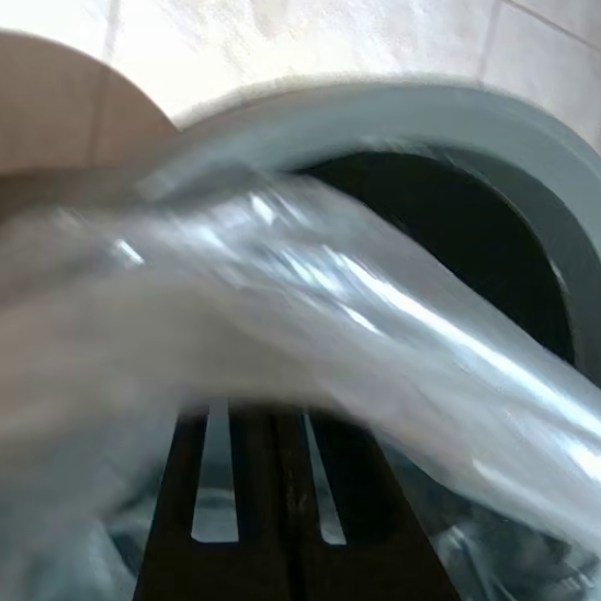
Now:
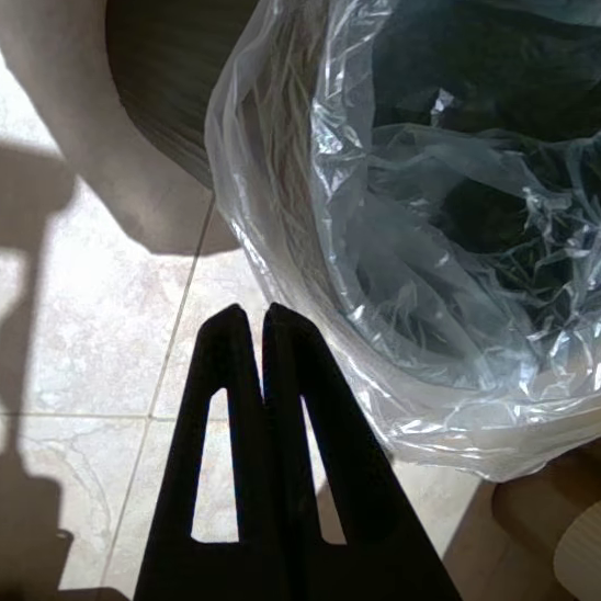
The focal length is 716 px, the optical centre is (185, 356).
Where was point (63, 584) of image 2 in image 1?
out of view
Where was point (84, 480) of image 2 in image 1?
out of view
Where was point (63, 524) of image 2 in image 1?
out of view
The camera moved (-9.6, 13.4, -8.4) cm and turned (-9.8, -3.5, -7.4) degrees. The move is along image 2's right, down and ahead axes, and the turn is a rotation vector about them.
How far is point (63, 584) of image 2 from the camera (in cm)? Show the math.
In image 1: out of view, so can't triangulate
Depth ≈ 66.4 cm
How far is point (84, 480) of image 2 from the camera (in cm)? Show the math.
In image 1: out of view, so can't triangulate
Depth ≈ 62.3 cm
